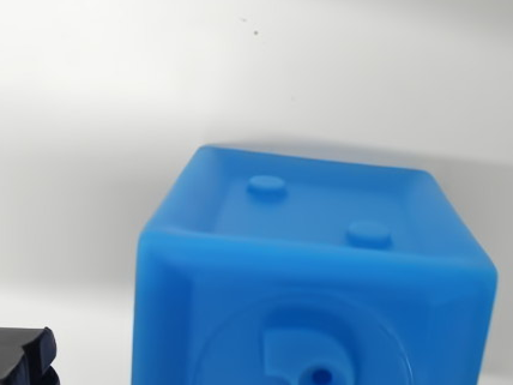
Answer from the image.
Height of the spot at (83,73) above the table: 0.000 meters.
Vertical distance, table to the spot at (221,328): 0.050 meters.
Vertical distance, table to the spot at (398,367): 0.050 meters.
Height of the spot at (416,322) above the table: 0.051 meters.
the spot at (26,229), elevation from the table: 0.000 meters.
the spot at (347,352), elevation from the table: 0.050 meters.
